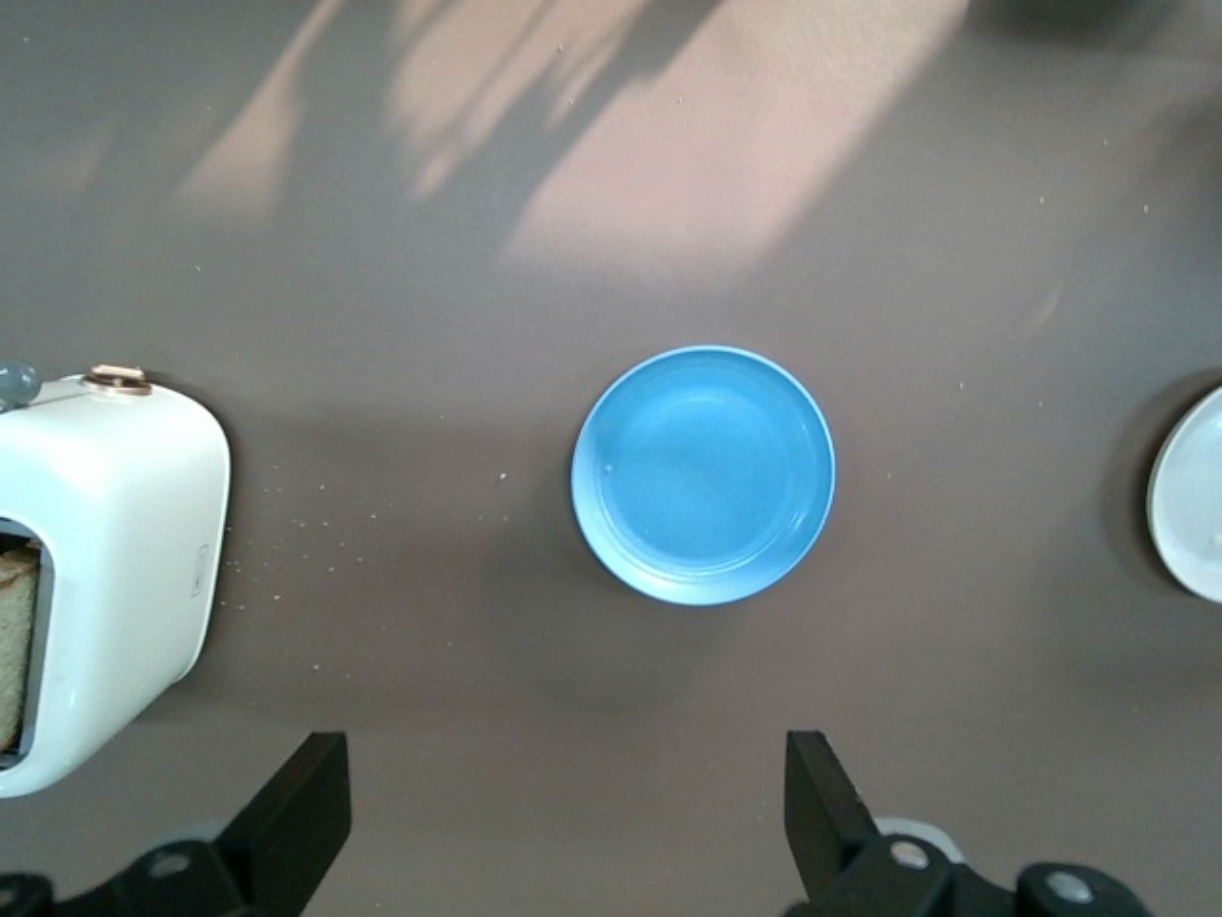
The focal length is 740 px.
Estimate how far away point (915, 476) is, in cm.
59.4
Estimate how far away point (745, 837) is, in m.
0.65
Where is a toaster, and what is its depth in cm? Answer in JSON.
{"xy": [111, 459], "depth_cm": 40.4}
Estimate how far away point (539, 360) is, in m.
0.55
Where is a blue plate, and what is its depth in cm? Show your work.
Pixel: (701, 457)
Edges: (571, 475), (833, 475)
Size in the image = 833 - 571 = 262 px
True size ~ 19.9 cm
Distance from the camera = focal length * true size / size in the image = 740 * 19.9 / 262 = 56.2 cm
